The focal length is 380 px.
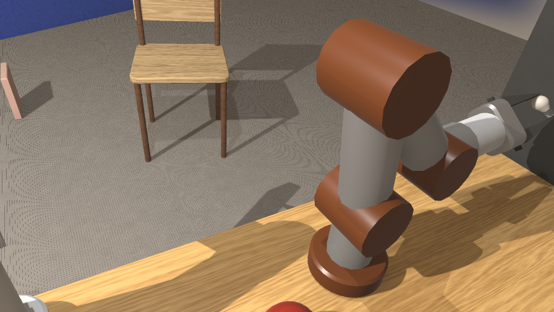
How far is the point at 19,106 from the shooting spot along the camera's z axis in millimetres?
2163

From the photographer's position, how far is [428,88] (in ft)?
1.181

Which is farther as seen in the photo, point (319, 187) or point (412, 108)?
point (319, 187)

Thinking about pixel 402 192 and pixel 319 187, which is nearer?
pixel 319 187

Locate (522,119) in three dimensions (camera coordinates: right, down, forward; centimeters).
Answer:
(53.8, -8.1, 83.7)

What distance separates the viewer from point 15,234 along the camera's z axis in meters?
1.493

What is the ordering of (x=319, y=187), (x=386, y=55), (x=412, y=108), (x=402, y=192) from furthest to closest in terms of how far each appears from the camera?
(x=402, y=192), (x=319, y=187), (x=412, y=108), (x=386, y=55)

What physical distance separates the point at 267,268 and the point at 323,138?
1.699 meters

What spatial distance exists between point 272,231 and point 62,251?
116.7 centimetres

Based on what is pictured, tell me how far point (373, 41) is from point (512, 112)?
39.7cm

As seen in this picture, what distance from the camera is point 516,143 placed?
1.998 feet

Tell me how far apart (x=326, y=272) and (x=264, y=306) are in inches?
3.84

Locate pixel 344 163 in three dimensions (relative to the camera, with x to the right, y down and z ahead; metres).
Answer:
(0.080, 0.009, 0.450)

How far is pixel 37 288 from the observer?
1.317m

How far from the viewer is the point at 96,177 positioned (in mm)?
1797

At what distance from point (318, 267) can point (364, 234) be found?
0.117m

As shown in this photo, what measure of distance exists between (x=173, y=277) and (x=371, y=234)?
29.0 cm

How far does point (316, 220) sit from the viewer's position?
671 mm

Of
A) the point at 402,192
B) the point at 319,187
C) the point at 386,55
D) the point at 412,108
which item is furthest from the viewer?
the point at 402,192

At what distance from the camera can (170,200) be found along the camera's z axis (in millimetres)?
1719

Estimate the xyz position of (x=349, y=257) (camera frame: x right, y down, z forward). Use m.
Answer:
(0.102, 0.143, 0.536)

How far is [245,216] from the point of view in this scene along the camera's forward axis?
66.03 inches

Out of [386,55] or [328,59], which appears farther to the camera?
[328,59]
